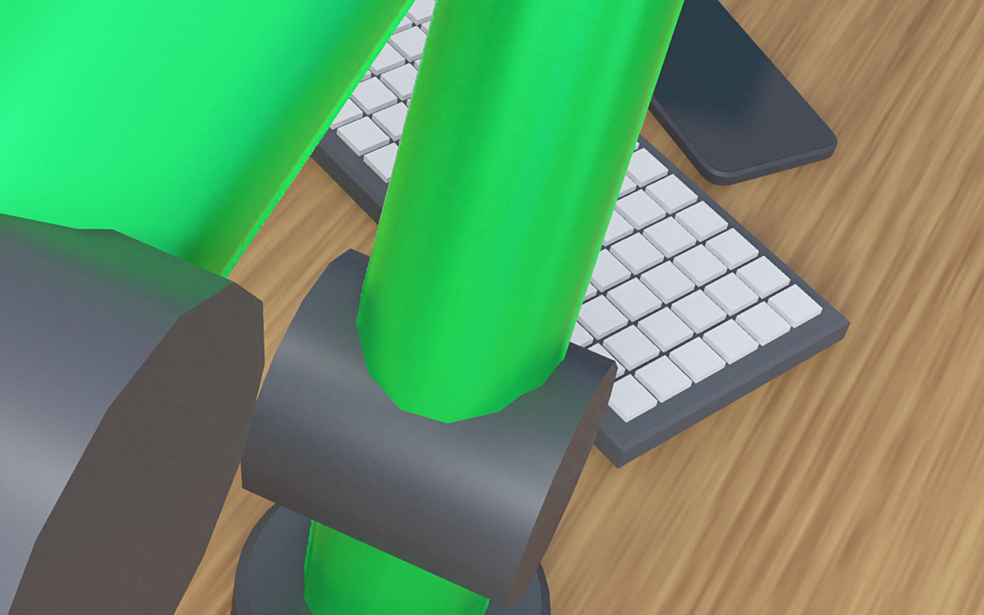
Q1. From the camera, how far is the spot at [506, 331]? Tell me briefly.
A1. The depth is 0.554 m.

Q2. what depth is the spot at [196, 491] at
Tell me briefly.
A2. The camera is 0.303 m from the spot at [196, 491].

Q3. Looking at this photo, what's the depth of the spot at [720, 610]? Tell me briefly.
A3. Its depth is about 0.732 m.

Q4. The spot at [474, 50] from the spot at [553, 430], distance? Tell me briefly.
A4. My estimate is 0.119 m.

Q5. What's the as-the-crow-flies distance from the spot at [473, 447] to the spot at [506, 331]? Tell me briefly.
A5. About 0.037 m, straight-line.

Q6. Is the spot at [270, 350] farther from the camera than the spot at [474, 50], or is it the other way around? Tell me briefly.
A6. The more distant is the spot at [270, 350].

